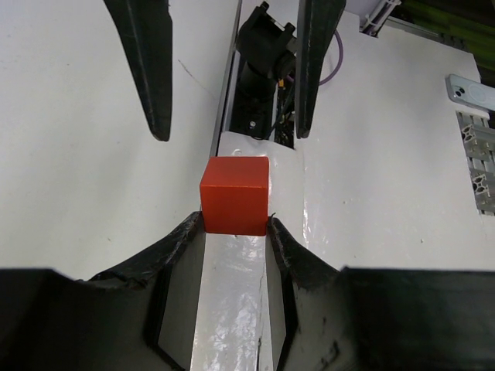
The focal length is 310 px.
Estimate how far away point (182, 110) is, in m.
0.50
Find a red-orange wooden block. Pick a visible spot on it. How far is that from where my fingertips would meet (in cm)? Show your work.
Where the fingertips would meet: pixel (235, 222), depth ≈ 14.9 cm
Red-orange wooden block: pixel (234, 183), depth ≈ 13.3 cm
Ahead = object depth - fingertip depth = 13.3 - 14.9 = -1.6 cm
Right of the fingertips ≈ 0.0 cm
Down from the fingertips ≈ -1.9 cm
Straight-line distance = sqrt(ahead^2 + right^2 + down^2) = sqrt((-1.6)^2 + 0.0^2 + (-1.9)^2) = 2.5 cm
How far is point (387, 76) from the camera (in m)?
0.67
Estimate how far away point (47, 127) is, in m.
0.43
